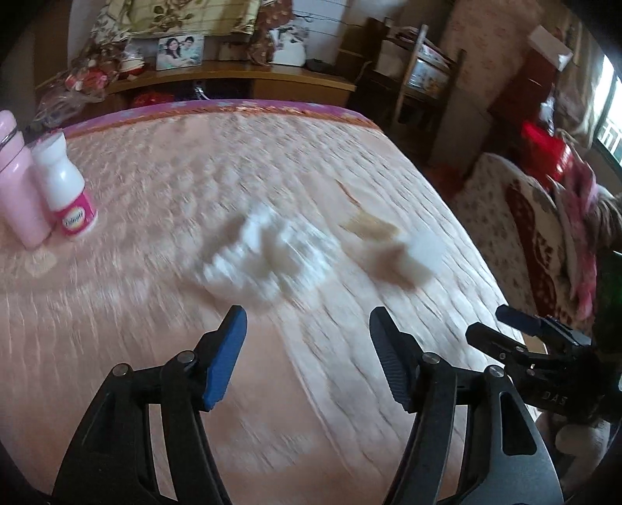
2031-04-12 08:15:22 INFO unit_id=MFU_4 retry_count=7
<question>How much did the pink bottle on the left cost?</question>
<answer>The photo doesn't show what the bottle cost, so I can't tell.</answer>
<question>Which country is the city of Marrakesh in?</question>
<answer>Marrakesh is in Morocco.</answer>
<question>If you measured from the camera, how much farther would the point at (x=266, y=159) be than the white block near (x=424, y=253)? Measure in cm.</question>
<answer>9.0 cm.</answer>
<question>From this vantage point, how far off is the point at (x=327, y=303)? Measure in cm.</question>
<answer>19.2 cm.</answer>
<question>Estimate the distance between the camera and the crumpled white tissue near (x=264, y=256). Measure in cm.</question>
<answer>18.5 cm.</answer>
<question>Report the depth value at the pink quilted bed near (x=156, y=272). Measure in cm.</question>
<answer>17.2 cm.</answer>
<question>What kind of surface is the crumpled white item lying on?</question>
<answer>A pale, quilted cover</answer>
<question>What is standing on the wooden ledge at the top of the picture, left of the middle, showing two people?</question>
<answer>A photograph</answer>
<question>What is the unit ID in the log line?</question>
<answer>MFU_4</answer>
